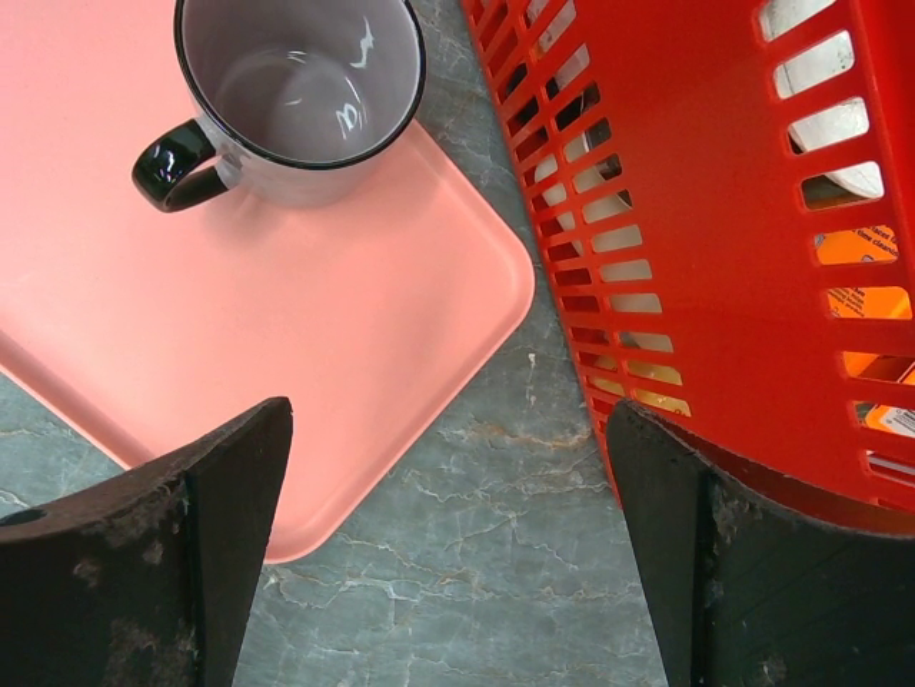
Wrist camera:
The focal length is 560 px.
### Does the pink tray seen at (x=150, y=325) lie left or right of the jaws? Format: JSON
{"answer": "left"}

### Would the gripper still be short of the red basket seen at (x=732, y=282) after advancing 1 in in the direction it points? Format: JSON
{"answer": true}

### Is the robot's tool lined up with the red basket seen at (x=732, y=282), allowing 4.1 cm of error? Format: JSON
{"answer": false}

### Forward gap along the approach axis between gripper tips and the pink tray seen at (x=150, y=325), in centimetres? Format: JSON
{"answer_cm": 9.5}

